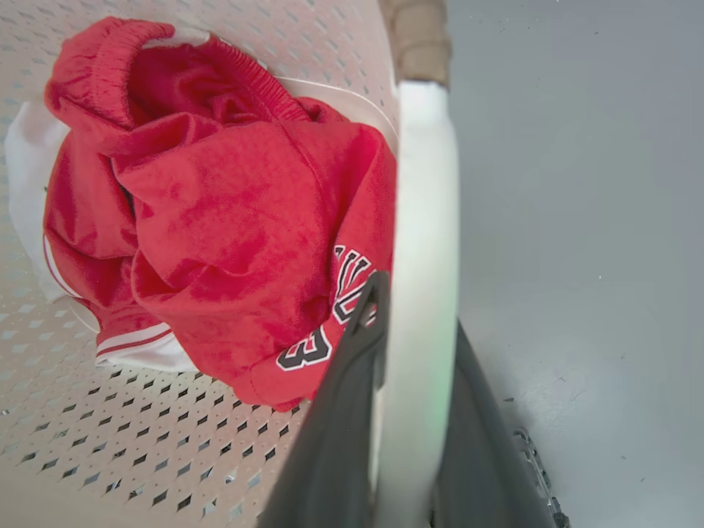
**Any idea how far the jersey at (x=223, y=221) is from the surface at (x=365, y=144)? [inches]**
Around 3.3 inches.

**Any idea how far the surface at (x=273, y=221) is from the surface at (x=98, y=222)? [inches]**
Around 3.9 inches.

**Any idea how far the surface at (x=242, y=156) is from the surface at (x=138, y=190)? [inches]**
Around 1.9 inches.

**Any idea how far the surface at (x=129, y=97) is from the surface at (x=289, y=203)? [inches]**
Around 3.9 inches.

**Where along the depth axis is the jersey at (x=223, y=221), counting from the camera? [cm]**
17.4 centimeters or so.

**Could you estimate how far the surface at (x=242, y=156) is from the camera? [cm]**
About 17.6 centimeters.

